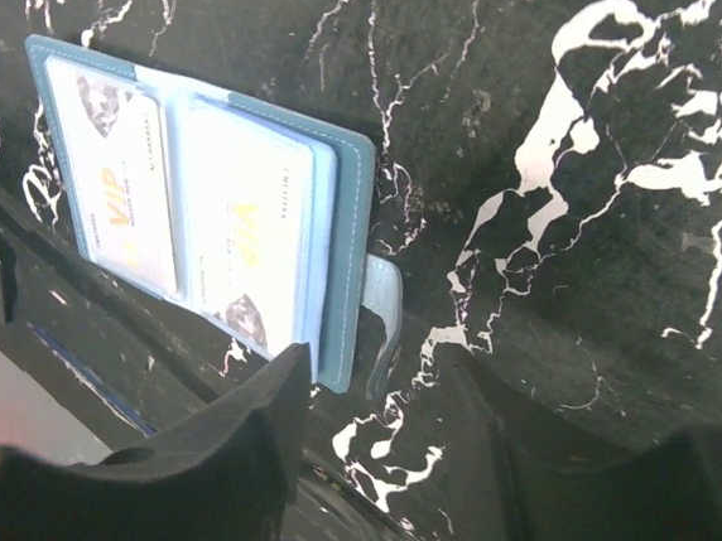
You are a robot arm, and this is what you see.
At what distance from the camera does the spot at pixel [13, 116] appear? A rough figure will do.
That's 267 mm.

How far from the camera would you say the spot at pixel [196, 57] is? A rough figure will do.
Its depth is about 191 mm.

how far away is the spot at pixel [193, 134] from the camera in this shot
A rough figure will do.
It's 192 mm away.

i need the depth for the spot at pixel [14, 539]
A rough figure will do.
Roughly 37 mm.

